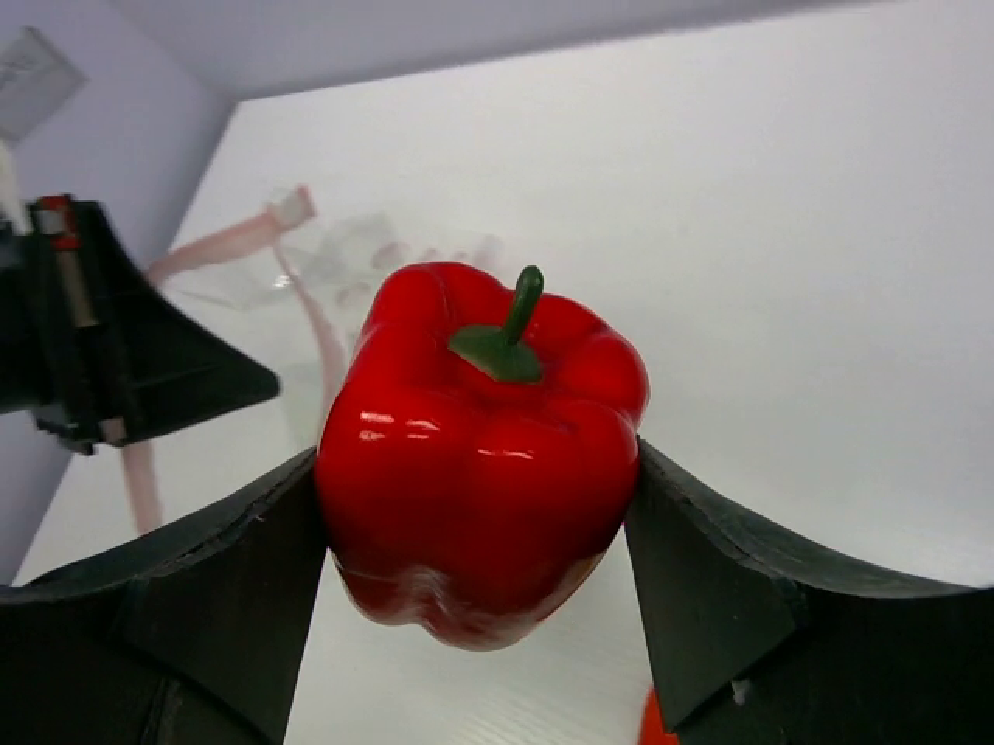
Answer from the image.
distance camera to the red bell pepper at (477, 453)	11.1 centimetres.
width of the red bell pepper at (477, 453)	6.0 centimetres.
